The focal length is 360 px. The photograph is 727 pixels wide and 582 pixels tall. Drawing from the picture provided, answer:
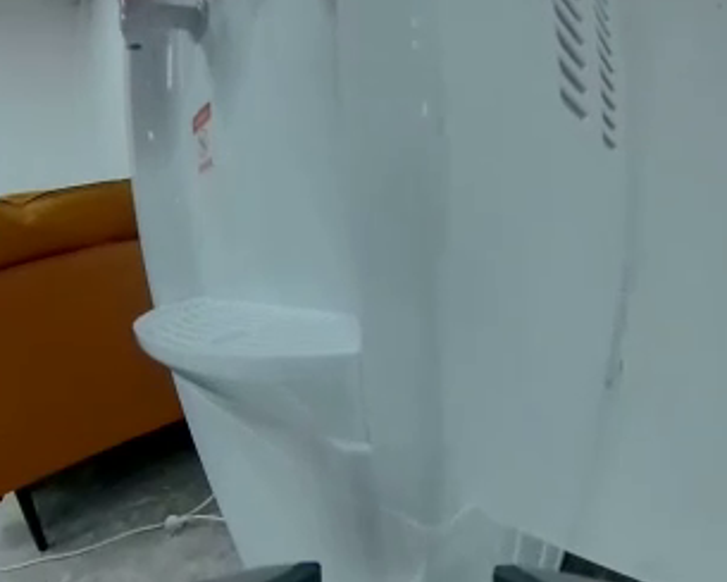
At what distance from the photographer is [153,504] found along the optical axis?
0.643 metres

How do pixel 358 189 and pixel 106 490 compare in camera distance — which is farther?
pixel 106 490

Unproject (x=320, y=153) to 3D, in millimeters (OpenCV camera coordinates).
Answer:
(-18, -56, 151)

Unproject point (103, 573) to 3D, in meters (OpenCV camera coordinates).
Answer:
(-0.490, 0.464, 0.443)

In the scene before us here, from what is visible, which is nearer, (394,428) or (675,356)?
(394,428)

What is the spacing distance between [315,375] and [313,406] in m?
0.015

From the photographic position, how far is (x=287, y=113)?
165mm

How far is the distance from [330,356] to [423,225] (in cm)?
4.9

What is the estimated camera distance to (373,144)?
9.1 cm

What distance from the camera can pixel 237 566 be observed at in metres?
0.470

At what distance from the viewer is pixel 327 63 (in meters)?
0.141

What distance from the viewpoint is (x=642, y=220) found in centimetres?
26.7

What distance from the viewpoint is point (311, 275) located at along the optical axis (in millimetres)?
168

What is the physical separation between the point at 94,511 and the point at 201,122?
85.8 centimetres

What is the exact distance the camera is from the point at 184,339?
159mm

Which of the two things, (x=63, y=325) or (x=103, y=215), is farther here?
(x=103, y=215)

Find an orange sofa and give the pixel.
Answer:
(56, 344)

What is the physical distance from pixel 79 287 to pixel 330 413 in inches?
28.43
